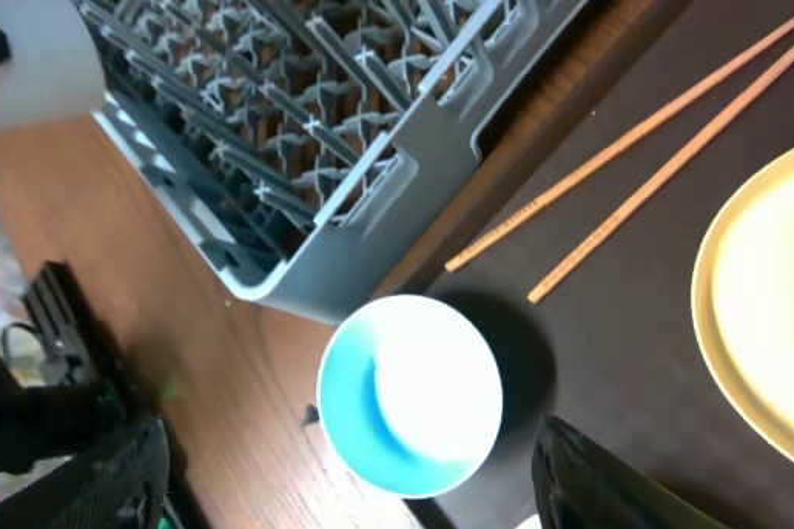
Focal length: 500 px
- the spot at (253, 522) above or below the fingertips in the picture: Below.
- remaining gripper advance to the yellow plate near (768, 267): 17.1 centimetres.
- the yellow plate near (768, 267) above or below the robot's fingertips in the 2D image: Above.
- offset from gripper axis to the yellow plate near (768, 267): 22.4 centimetres right, 3.4 centimetres down.
